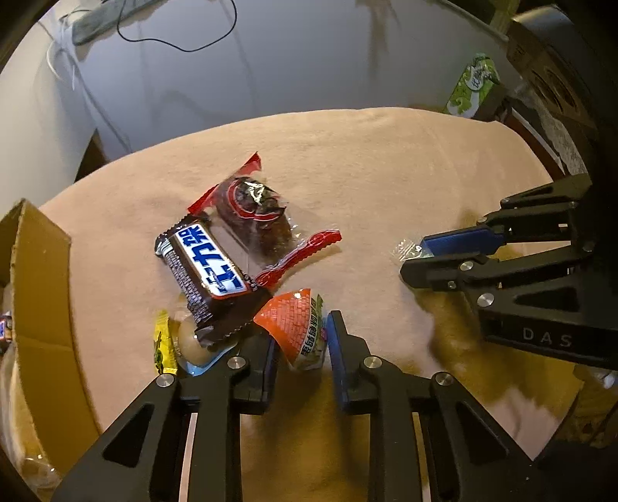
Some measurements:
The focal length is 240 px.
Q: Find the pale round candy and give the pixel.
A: 191,342
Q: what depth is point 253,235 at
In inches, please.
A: 5.1 inches from the camera.
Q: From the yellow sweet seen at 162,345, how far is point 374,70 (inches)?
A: Close to 29.0 inches.
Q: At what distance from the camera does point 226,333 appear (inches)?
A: Roughly 4.4 inches from the viewpoint.
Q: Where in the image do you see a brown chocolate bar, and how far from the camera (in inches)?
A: 207,270, 4.5 inches
